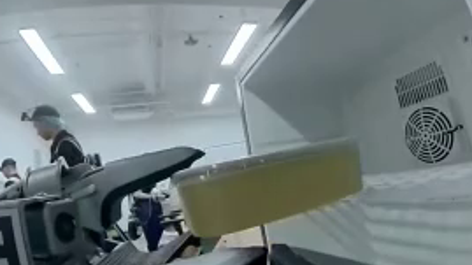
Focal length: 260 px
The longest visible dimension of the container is 6 in.
